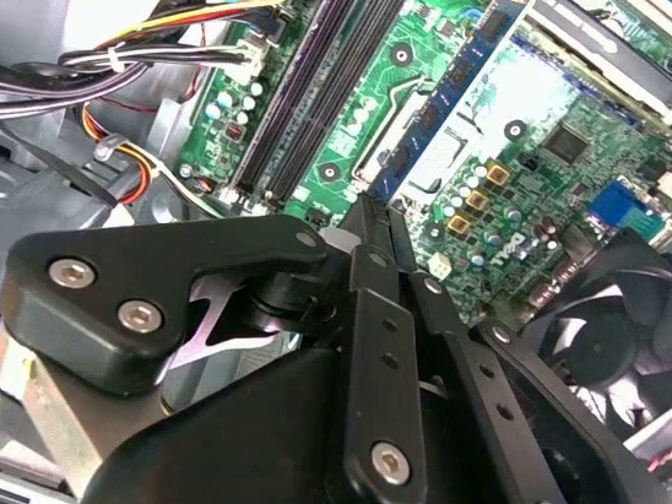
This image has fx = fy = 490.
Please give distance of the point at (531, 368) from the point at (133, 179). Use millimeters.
Best guess: 224 millimeters.
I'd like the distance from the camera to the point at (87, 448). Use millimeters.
It's 66 millimeters away.
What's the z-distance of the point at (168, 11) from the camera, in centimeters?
I'd say 19.9 centimeters.
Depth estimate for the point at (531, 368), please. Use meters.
That's 0.115 meters.
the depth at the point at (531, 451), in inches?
Around 3.1 inches.
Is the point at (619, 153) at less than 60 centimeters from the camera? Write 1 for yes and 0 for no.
1
